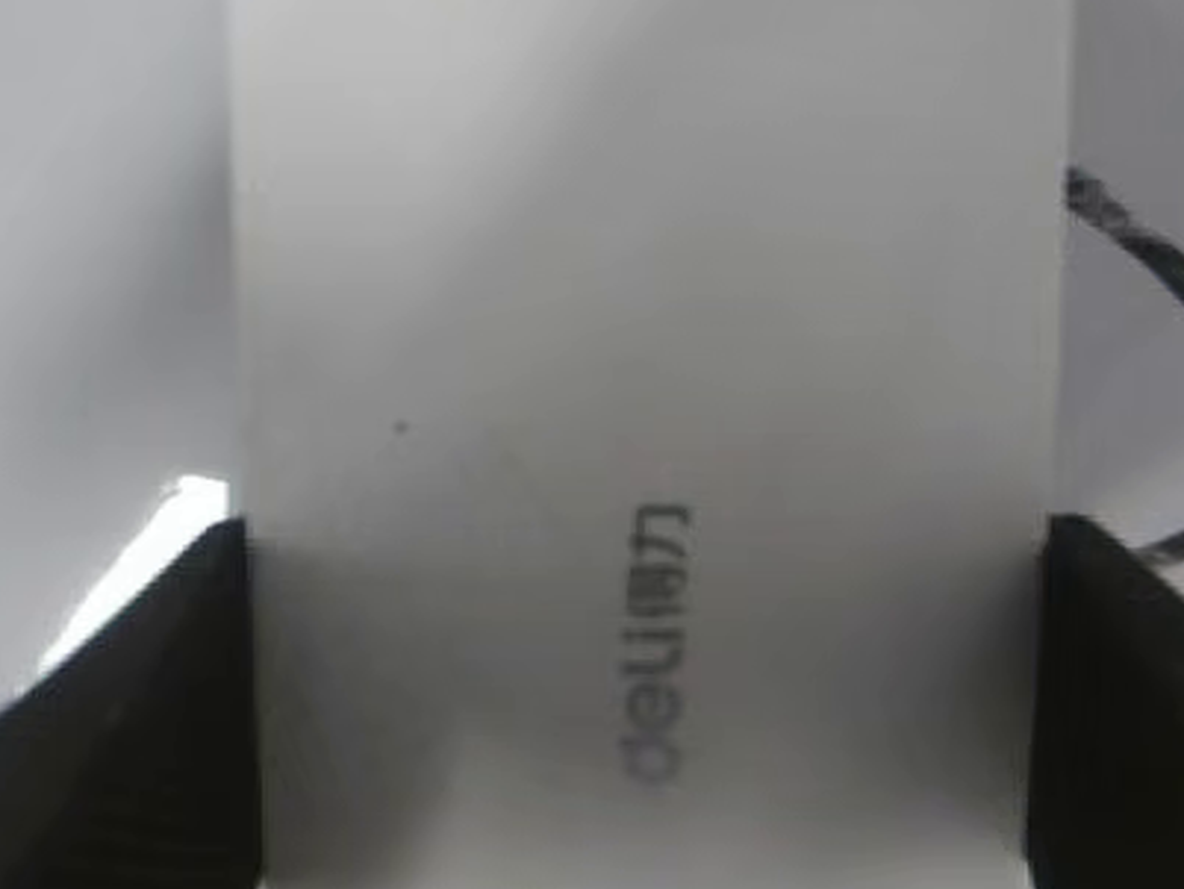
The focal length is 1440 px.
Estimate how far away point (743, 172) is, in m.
0.102
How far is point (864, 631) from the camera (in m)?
0.107
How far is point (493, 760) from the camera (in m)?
0.108
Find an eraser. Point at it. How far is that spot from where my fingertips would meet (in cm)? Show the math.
Where the fingertips would meet: at (646, 616), depth ≈ 12.1 cm
Eraser: at (640, 339), depth ≈ 10.3 cm
Ahead = object depth - fingertip depth = 10.3 - 12.1 = -1.8 cm
Right of the fingertips ≈ 0.0 cm
Down from the fingertips ≈ -2.4 cm
Straight-line distance = √(ahead² + right² + down²) = √((-1.8)² + 0.0² + (-2.4)²) = 3.0 cm
